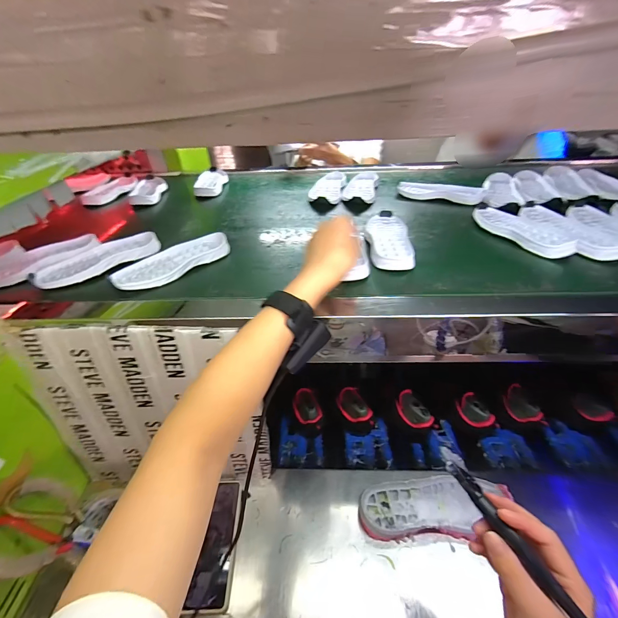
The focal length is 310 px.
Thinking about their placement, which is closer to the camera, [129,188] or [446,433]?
[446,433]

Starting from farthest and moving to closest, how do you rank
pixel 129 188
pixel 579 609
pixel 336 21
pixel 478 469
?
pixel 129 188, pixel 478 469, pixel 579 609, pixel 336 21

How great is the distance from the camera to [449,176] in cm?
85.3

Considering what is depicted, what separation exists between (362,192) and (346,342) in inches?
15.25

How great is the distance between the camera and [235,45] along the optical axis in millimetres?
95

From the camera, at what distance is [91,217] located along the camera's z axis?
840mm

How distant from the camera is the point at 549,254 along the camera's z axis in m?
0.509

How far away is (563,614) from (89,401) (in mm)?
596

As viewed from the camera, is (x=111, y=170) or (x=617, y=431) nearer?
(x=617, y=431)

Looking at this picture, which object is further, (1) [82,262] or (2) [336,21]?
(1) [82,262]

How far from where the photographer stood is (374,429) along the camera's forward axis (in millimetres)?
679

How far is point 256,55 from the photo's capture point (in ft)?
0.313

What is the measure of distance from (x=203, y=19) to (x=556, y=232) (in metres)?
0.656

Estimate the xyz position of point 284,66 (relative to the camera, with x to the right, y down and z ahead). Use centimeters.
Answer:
(-0.8, -7.6, 9.6)

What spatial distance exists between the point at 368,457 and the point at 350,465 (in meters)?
0.041

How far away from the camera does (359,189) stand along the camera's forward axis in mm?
767

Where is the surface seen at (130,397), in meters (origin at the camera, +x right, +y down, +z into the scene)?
(-0.271, 0.134, 0.465)

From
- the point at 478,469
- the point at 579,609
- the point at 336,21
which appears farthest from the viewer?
the point at 478,469

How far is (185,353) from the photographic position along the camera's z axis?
419mm

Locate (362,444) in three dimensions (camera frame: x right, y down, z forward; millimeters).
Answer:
(113, 288, 652)

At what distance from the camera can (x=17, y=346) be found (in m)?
0.427

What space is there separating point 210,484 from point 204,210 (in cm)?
98.4

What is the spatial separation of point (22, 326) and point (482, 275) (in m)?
0.657
